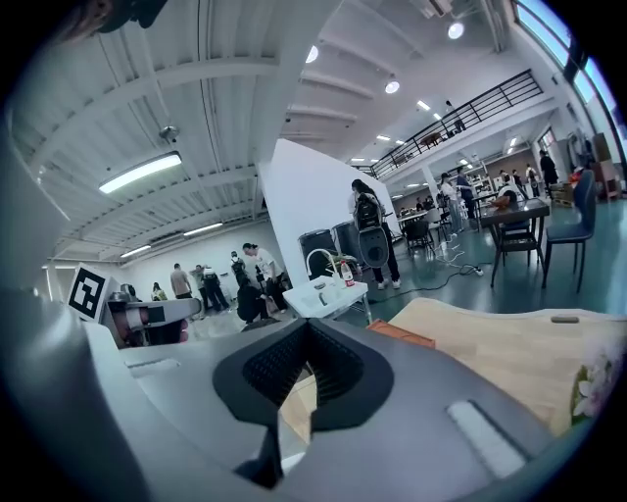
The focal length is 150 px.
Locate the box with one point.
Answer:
[402,336]

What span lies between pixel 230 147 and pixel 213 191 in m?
1.418

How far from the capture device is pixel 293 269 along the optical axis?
2243 millimetres

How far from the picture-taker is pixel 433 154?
143.26 inches

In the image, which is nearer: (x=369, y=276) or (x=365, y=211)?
(x=365, y=211)

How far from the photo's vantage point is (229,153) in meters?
1.898

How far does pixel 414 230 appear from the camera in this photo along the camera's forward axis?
219.0 centimetres

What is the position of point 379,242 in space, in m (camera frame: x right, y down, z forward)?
(0.775, -0.051, 1.597)

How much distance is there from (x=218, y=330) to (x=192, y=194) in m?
2.938

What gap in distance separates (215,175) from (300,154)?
1.954 meters

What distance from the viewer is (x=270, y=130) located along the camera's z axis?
1.520 metres

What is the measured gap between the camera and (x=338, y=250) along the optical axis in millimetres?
2989

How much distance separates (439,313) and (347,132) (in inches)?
321.76

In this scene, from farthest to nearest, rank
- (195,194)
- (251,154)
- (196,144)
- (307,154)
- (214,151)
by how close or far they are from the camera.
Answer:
(307,154), (195,194), (251,154), (214,151), (196,144)

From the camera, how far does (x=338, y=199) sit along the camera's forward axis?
128.00 inches

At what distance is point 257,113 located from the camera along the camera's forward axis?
131.6 centimetres

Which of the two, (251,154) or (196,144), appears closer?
(196,144)

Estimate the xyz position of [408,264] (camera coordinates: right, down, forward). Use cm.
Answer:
(167.7, 29.7, 230.0)
